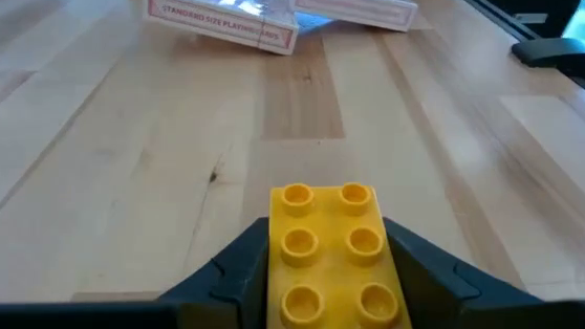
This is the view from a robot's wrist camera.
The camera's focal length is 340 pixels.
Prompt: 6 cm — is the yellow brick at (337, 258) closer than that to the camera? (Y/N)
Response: N

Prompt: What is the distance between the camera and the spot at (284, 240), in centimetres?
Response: 8 cm

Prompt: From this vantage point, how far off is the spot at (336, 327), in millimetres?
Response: 71 mm

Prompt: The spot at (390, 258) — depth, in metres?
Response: 0.08 m

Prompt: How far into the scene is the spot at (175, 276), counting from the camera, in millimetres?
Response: 84 mm

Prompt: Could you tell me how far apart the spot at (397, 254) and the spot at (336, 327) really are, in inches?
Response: 1 in

